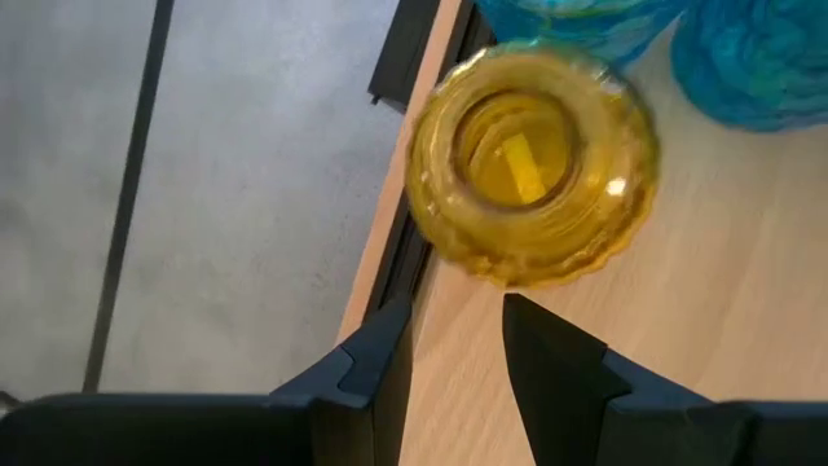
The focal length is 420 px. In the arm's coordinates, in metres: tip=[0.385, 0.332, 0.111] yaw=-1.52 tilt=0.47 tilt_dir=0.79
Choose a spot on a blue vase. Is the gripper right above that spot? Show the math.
Blue vase: at (748, 43)
Going straight down, the gripper lands at: (496, 282)
Offset right in the picture ≈ 0.072 m
Offset up in the picture ≈ 0.068 m
Picture right, in the arm's axes = (cos(yaw), sin(yaw)) = (cos(-1.52), sin(-1.52)) = (0.051, -0.999)
Picture up, in the arm's axes = (-sin(yaw), cos(yaw)) = (0.999, 0.051)
Move = offset right × picture right + offset up × picture up = 0.072 × (0.051, -0.999) + 0.068 × (0.999, 0.051) = (0.072, -0.068) m
Goal = tip + move = (0.385, 0.332) + (0.072, -0.068) = (0.457, 0.264) m
Distance to move = √(0.072² + (-0.068)²) = 0.099 m
Lined up (within 0.02 m)? 0.099 ≥ 0.02, so no
